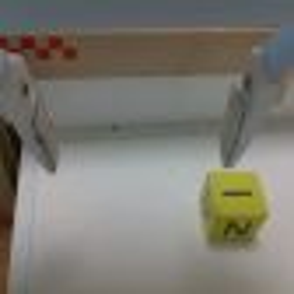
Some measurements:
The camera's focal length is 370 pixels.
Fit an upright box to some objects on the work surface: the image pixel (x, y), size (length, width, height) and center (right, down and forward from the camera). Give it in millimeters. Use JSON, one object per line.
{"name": "yellow letter cube", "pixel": [232, 204], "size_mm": [36, 35, 34], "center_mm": [57, 41, 252]}

